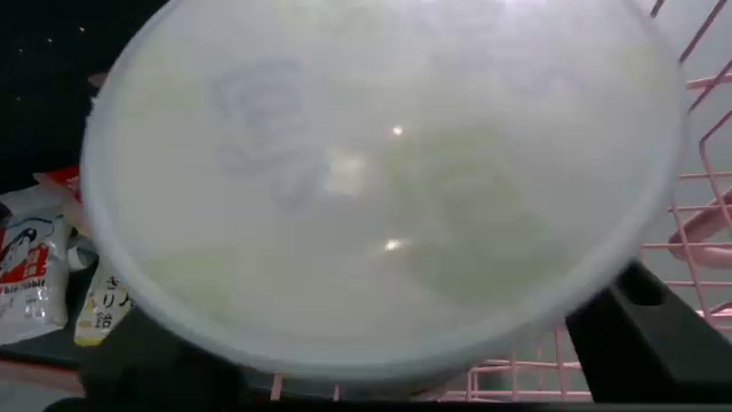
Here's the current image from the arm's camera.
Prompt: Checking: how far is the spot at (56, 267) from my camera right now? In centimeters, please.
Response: 48 centimeters

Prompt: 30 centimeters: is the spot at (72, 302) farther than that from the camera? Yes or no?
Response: yes

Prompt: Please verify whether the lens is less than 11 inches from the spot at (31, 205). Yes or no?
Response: no

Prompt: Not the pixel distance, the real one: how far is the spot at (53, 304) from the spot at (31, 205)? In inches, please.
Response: 7 inches

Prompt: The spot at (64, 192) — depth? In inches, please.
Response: 12 inches

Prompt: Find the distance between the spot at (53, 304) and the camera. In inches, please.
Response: 19 inches

